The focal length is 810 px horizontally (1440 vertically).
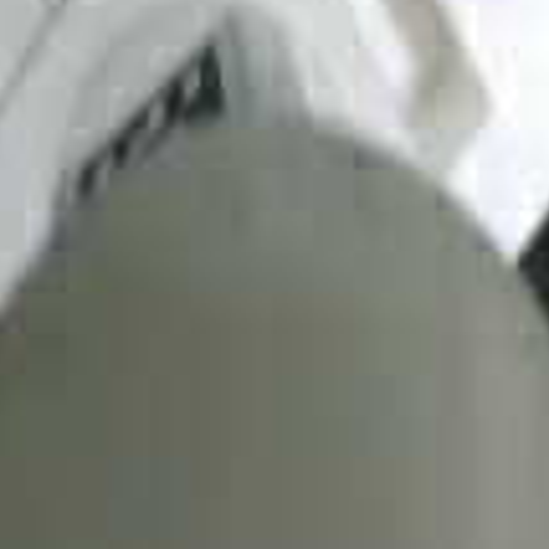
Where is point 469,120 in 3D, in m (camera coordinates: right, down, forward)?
(0.039, -0.017, 0.162)

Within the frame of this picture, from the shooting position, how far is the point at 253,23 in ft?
0.35

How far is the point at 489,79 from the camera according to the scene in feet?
0.52

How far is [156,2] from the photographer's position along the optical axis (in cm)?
11.2

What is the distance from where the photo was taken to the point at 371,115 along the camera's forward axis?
0.400 ft

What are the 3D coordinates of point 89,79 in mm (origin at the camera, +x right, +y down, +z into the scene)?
(-26, -15, 113)

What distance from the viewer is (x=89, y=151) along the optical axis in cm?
10.6

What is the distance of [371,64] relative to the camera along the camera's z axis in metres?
0.12

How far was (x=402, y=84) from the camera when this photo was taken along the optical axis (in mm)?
164

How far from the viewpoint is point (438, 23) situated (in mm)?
160

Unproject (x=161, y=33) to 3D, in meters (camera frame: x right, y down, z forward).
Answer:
(-0.015, -0.018, 0.107)

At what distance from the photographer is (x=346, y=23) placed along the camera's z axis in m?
0.12
